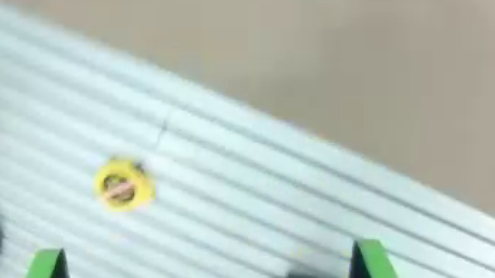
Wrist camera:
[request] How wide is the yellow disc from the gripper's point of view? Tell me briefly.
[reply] 6.1 cm
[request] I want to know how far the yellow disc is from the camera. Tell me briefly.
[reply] About 56.2 cm.
